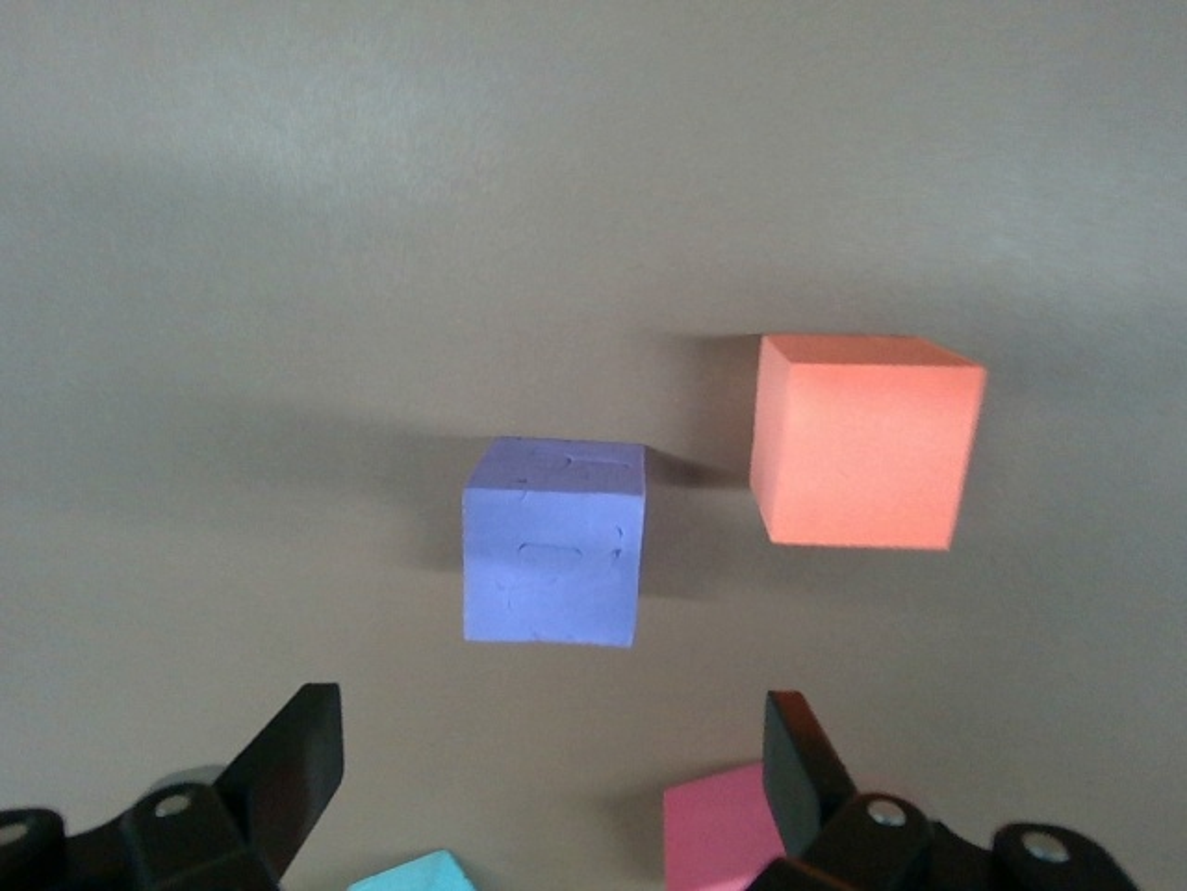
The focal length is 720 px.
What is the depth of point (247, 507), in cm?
31.6
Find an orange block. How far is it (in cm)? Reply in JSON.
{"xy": [863, 418], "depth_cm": 22.6}
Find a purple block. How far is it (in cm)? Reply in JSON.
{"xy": [549, 505], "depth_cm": 24.3}
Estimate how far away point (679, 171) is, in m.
0.26
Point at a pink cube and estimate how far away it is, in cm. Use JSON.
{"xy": [718, 825], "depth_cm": 31.7}
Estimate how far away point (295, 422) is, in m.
0.30
